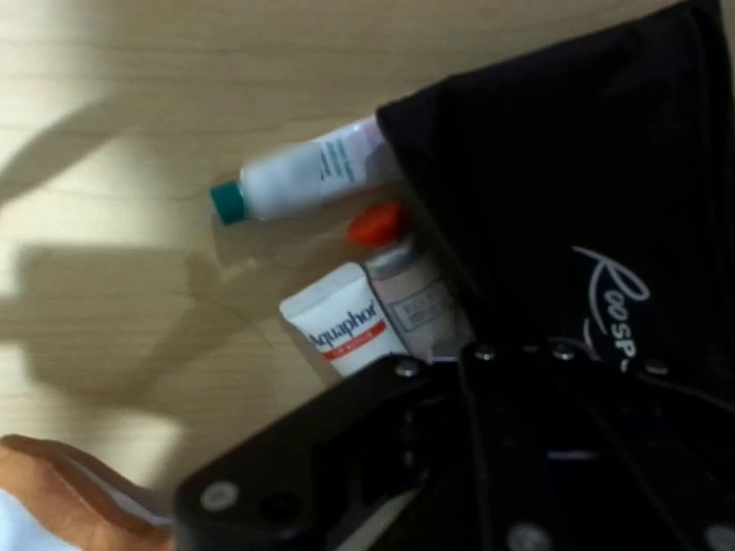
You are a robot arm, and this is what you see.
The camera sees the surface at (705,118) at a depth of 15 cm.
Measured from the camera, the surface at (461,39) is 16 cm away.
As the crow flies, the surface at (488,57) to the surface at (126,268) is 12 cm.
